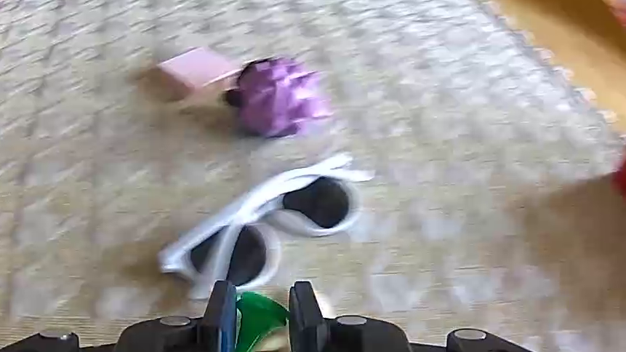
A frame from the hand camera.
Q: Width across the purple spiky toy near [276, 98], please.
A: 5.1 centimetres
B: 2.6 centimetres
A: A: 5.1 centimetres
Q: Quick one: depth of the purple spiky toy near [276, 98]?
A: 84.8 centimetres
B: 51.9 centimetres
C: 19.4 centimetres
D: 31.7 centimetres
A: D: 31.7 centimetres
